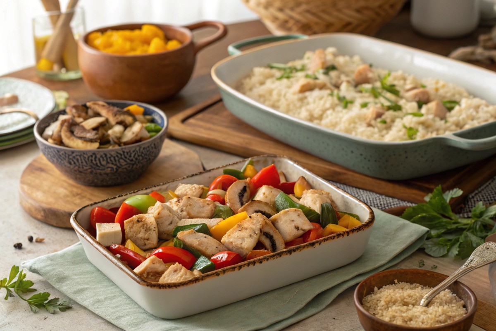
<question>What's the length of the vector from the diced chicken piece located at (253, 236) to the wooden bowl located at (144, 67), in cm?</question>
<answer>I get 47.4 cm.</answer>
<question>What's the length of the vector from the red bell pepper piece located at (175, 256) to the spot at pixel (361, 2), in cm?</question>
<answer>I get 74.4 cm.</answer>
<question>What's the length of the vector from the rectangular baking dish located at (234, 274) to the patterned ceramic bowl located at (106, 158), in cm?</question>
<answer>I get 26.6 cm.</answer>
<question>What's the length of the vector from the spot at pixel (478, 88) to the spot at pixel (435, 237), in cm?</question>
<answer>I get 31.5 cm.</answer>
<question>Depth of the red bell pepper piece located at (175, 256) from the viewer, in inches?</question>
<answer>Approximately 29.7 in.</answer>
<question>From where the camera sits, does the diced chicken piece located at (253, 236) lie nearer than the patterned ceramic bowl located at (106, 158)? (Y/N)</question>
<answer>Y</answer>
